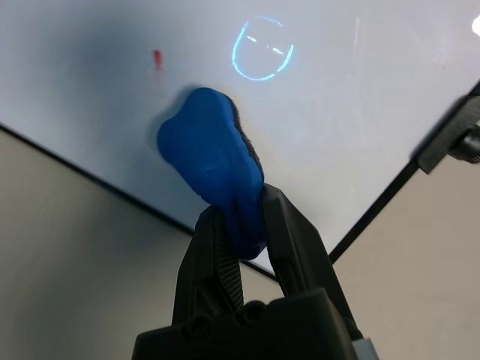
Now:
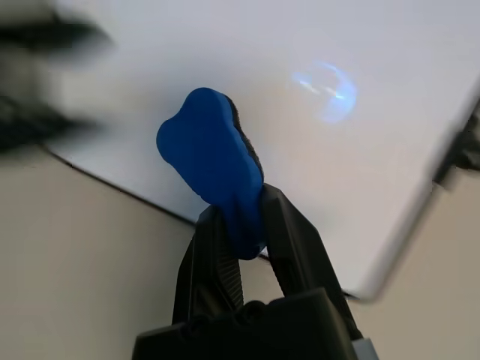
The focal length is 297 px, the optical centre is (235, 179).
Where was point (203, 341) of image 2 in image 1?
on the gripper
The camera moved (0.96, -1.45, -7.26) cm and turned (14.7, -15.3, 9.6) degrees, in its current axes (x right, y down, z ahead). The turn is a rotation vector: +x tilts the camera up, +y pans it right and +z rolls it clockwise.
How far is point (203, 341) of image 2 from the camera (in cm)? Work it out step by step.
In image 1: it moves with the camera, so can't triangulate
Estimated depth ≈ 6.7 cm
